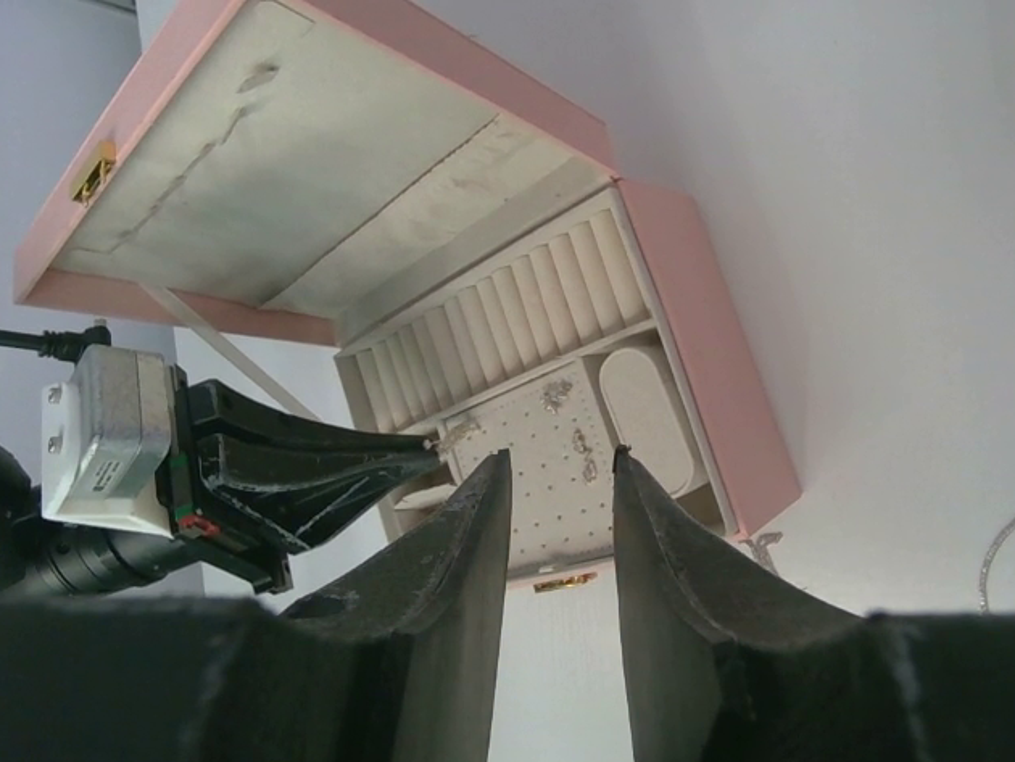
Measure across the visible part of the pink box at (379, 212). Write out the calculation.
Real span ≈ 29.5 cm
Edge pixels: (105, 112), (748, 348)
Span in pixels = √((748 − 105)² + (348 − 112)²) = 685 px
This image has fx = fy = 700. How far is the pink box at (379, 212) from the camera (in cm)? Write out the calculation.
Depth = focal length × real span / span in pixels = 700 × 29.5 / 685 = 30.1 cm
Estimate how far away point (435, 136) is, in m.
0.29
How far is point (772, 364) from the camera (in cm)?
36.5
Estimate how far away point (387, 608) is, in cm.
7.1
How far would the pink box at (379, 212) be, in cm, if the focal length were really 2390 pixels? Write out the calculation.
Depth = focal length × real span / span in pixels = 2390 × 29.5 / 685 = 102.9 cm
